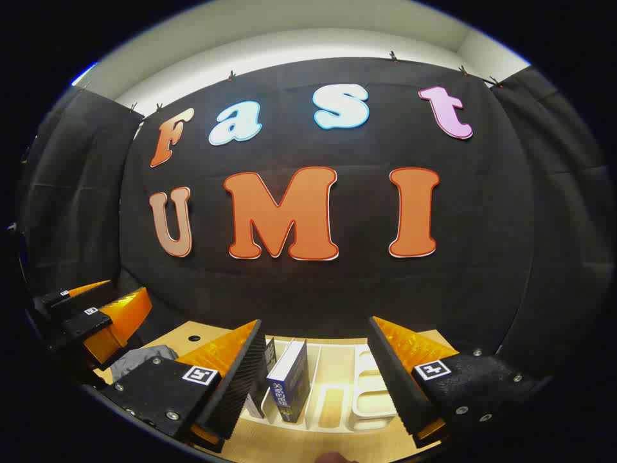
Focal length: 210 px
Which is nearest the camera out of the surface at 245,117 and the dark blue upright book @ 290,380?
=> Pretty sure it's the dark blue upright book @ 290,380.
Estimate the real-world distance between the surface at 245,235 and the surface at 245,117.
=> The distance is about 506 mm.
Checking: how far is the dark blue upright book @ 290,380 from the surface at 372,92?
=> Around 939 mm, point to point.
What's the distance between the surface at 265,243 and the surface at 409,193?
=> Just about 483 mm.
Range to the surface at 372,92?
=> Around 534 mm.
